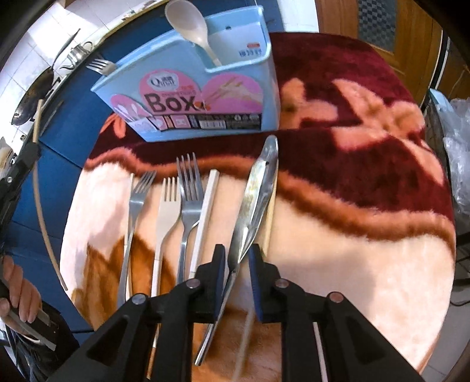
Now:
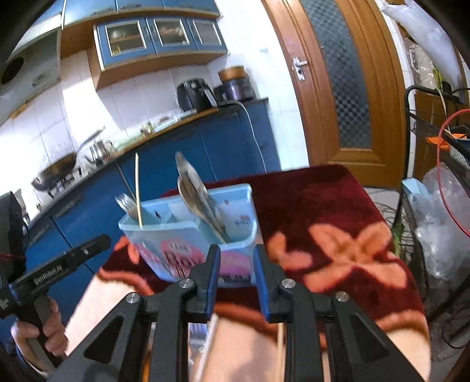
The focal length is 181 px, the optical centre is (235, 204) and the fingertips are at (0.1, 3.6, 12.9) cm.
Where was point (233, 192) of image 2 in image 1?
[238, 14]
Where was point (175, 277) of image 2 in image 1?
[163, 132]
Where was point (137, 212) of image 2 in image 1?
[112, 69]
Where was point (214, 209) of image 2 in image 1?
[212, 36]
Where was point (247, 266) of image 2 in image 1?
[258, 99]
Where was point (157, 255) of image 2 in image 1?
[138, 104]
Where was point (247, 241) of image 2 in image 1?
[257, 59]
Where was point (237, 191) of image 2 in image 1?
[243, 12]
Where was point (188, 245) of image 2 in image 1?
[173, 74]
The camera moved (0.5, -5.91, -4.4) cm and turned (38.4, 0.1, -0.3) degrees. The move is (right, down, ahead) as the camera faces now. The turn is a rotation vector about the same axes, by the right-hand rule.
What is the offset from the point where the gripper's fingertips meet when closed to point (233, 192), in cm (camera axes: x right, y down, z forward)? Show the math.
Match in image 1: (238, 14)
Lens distortion: too large to triangulate
Estimated depth ≈ 21.5 cm
Right of the camera = (x - centre x) * depth / focal length = (233 - 235) * 21.5 / 181 = -0.2 cm
Down from the camera = (y - centre y) * depth / focal length = (192 - 204) * 21.5 / 181 = -1.4 cm
Offset = (right, down, depth) - fingertips = (-0.2, -1.4, 21.5) - (0.1, 3.6, 12.9) = (-0.3, -5.0, 8.6) cm
Between the fingers? no
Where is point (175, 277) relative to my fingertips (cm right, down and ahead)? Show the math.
Match in image 1: (163, 132)
Lens distortion: too large to triangulate
Estimated depth ≈ 24.1 cm
Right of the camera ≈ -8.9 cm
Down from the camera ≈ 10.9 cm
Offset = (right, down, depth) - fingertips = (-8.9, 10.9, 24.1) - (0.1, 3.6, 12.9) = (-9.0, 7.3, 11.2) cm
Between the fingers? no
